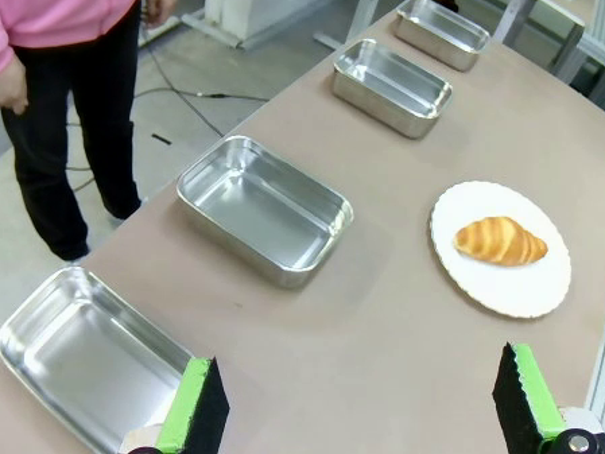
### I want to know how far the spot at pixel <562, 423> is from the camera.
The distance between the lens and the spot at pixel <562, 423> is 3.8 in.

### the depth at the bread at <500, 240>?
The bread at <500, 240> lies at roughly 23.7 in from the camera.

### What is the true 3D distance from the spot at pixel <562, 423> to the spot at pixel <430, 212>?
Measured point to point, the spot at pixel <562, 423> and the spot at pixel <430, 212> are 22.9 in apart.

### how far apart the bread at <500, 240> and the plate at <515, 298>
In the real scene, the bread at <500, 240> and the plate at <515, 298> are separated by 3.1 in, point to point.

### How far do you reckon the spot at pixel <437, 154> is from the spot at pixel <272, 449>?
The spot at pixel <437, 154> and the spot at pixel <272, 449> are 19.8 in apart.

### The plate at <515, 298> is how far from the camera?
The z-distance from the camera to the plate at <515, 298> is 23.2 in.

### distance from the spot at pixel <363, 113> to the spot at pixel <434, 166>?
The 3D distance between the spot at pixel <363, 113> and the spot at pixel <434, 166> comes to 5.5 in.

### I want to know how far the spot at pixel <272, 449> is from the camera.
Seen from the camera, the spot at pixel <272, 449> lies at a depth of 17.3 in.

